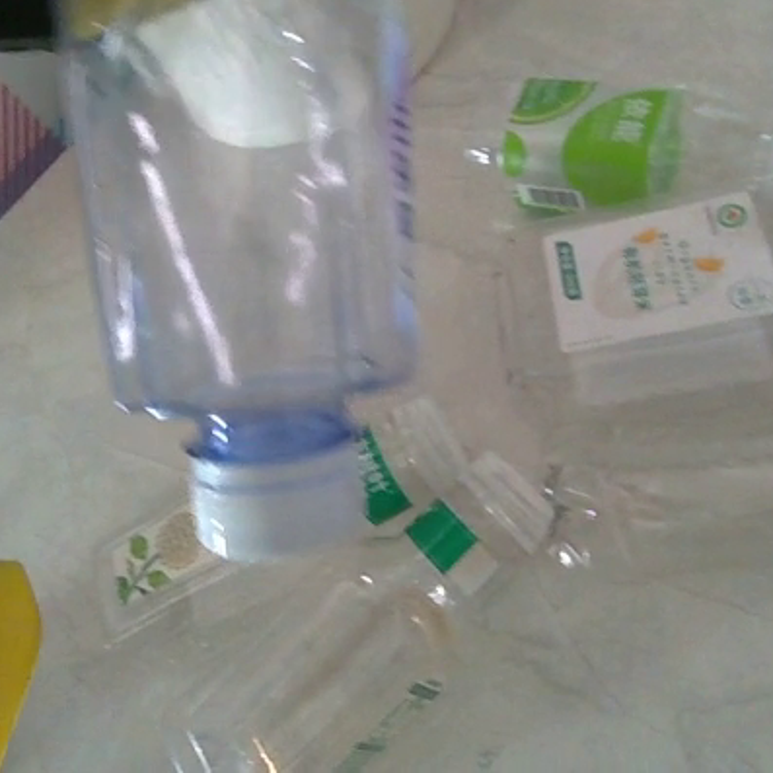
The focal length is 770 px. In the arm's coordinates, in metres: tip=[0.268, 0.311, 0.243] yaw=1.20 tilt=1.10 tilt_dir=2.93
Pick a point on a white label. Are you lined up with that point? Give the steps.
White label: pixel (666, 287)
Where the gripper would land if lowered straight down: (616, 762)
Gap right in the image ≈ 0.051 m
Gap up in the image ≈ 0.159 m
Image right, in the arm's axes = (cos(yaw), sin(yaw)) = (cos(1.20), sin(1.20)) = (0.362, 0.932)
Image up, in the arm's axes = (-sin(yaw), cos(yaw)) = (-0.932, 0.362)
Move = gap right · image right + gap up · image up = 0.051 · (0.362, 0.932) + 0.159 · (-0.932, 0.362) = (-0.130, 0.105) m
Goal = tip + move = (0.268, 0.311) + (-0.130, 0.105) = (0.138, 0.416) m
Distance to move = √((-0.130)² + 0.105²) = 0.167 m
Lined up (within 0.02 m)? 0.167 ≥ 0.02, so no
